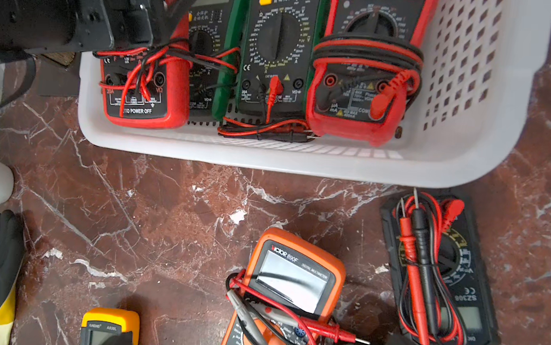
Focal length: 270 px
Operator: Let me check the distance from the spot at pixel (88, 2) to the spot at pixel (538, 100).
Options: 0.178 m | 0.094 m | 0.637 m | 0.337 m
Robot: 0.337 m
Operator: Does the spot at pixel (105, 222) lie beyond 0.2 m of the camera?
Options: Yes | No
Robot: Yes
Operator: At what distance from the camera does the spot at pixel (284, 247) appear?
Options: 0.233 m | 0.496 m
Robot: 0.233 m
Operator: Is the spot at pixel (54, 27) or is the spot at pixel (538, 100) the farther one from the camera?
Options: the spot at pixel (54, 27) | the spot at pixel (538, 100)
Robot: the spot at pixel (538, 100)
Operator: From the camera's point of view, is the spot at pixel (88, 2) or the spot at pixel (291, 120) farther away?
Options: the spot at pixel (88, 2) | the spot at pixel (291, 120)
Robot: the spot at pixel (291, 120)
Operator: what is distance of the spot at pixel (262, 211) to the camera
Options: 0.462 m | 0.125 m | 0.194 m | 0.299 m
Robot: 0.299 m
